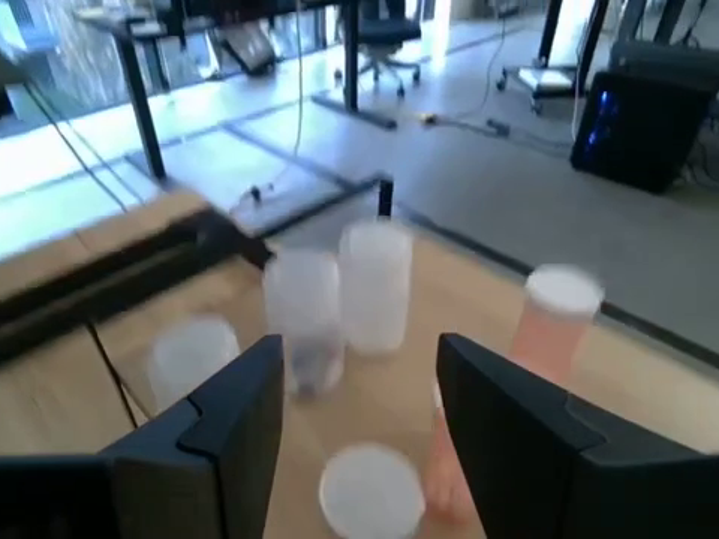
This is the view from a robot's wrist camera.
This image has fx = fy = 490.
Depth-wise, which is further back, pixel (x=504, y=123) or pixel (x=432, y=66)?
My answer is pixel (x=432, y=66).
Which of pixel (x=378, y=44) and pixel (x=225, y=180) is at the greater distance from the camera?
I think pixel (x=378, y=44).
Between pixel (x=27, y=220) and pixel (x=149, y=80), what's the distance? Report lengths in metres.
Best guess: 1.60 m.
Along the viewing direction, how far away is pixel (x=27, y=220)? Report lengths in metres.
Roughly 2.15 m.
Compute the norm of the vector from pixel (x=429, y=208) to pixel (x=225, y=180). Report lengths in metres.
Roughly 1.04 m.
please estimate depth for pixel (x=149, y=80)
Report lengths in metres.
It's 3.30 m away.
